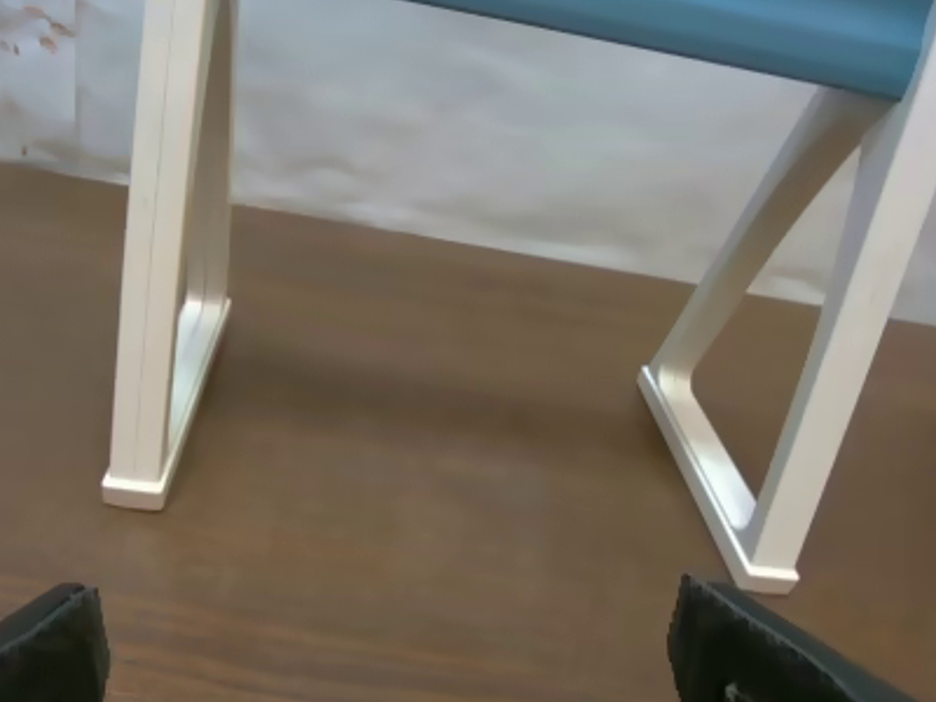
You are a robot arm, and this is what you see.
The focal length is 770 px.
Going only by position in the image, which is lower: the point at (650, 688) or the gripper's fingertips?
The point at (650, 688)
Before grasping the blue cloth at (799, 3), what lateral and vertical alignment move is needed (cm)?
Right by 14.5 cm and up by 5.5 cm
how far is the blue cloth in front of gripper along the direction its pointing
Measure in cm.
23.7 cm
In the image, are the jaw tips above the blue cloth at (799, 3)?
No
